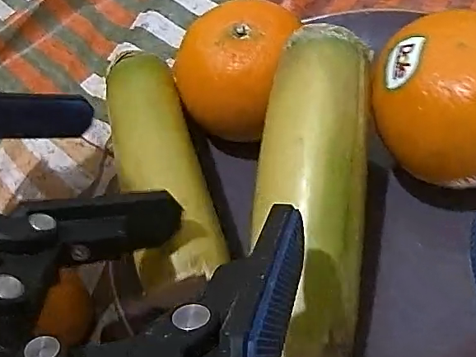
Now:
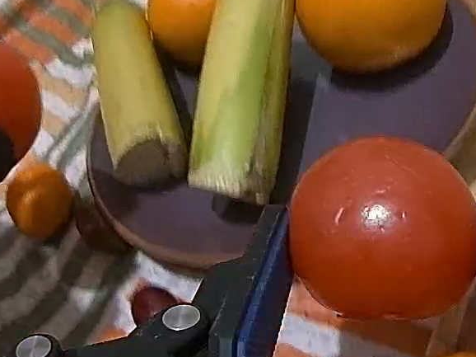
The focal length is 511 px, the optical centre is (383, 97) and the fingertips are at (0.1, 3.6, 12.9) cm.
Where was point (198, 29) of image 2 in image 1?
[244, 110]
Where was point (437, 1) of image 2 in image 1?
out of view
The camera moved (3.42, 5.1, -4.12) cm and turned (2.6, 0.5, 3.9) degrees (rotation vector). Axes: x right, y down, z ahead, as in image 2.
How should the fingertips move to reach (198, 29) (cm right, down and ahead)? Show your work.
In image 1: (244, 110)
Lens distortion: large, but it mostly cancels out here
Corrected for the turn = (244, 110) rotated by (-2.6, -0.5, -3.9) degrees = (241, 143)
Parallax in y = 143 - 29 = 114 px
Pixels from centre = 143 - 97 = 46 px
Depth = (focal length × move down - pixels from centre × move ahead) / parallax = (511 × 5.1 - 46 × (-4.12)) / 114 = (2606.1 - (-189.52)) / 114 = 2795.62 / 114 = 24.5 cm
Right of the camera ≈ -9.4 cm
Down from the camera ≈ -3.5 cm
From the fingertips = (right, down, depth) - fingertips = (-9.4, -3.5, 24.5) - (0.1, 3.6, 12.9) = (-9.5, -7.1, 11.6) cm
Between the fingers? no
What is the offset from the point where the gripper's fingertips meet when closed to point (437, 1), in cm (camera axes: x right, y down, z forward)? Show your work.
In image 1: out of view, so can't triangulate
Estimated depth ≈ 21.0 cm
Right of the camera = (x - centre x) × depth / focal length = (437 - 383) × 21.0 / 511 = 2.2 cm
Down from the camera = (y - centre y) × depth / focal length = (1 - 97) × 21.0 / 511 = -3.9 cm
From the fingertips = (right, down, depth) - fingertips = (2.2, -3.9, 21.0) - (0.1, 3.6, 12.9) = (2.1, -7.5, 8.1) cm
Between the fingers? no
